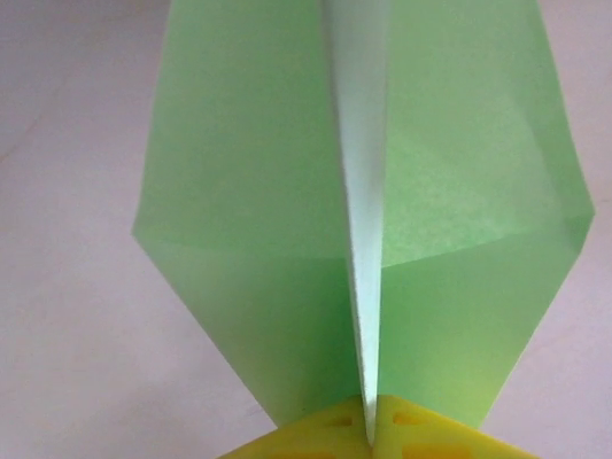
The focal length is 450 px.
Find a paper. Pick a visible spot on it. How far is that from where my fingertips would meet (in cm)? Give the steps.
Where the fingertips would meet: at (373, 419), depth ≈ 9.4 cm
Paper: at (294, 79), depth ≈ 10.6 cm
Ahead = object depth − fingertip depth = 10.6 − 9.4 = 1.2 cm
Right of the fingertips ≈ -1.8 cm
Down from the fingertips ≈ -7.5 cm
Distance = √(ahead² + right² + down²) = √(1.2² + (-1.8)² + (-7.5)²) = 7.8 cm
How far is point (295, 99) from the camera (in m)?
0.106
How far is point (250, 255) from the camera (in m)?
0.111
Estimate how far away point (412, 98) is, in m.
0.116
